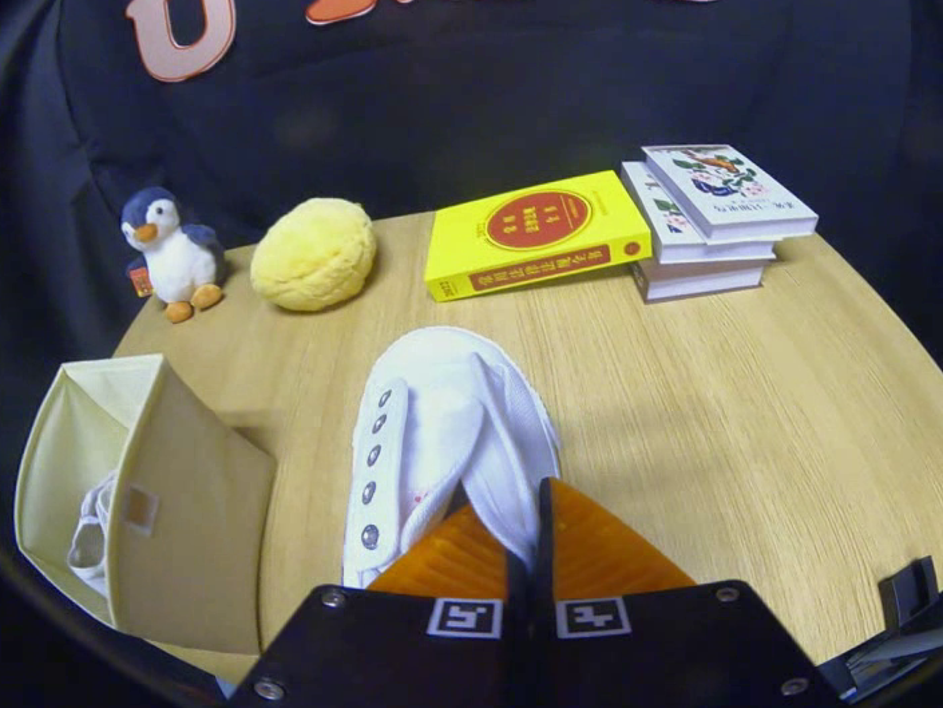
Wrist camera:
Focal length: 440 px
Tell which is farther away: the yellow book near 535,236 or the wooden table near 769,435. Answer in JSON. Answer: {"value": "yellow book"}
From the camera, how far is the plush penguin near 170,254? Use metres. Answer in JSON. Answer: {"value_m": 0.488}
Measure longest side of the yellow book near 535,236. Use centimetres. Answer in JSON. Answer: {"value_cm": 25.2}
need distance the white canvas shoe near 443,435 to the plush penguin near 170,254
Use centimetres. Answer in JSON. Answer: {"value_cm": 63.3}
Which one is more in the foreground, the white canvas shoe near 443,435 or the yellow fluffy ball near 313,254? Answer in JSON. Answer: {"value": "white canvas shoe"}
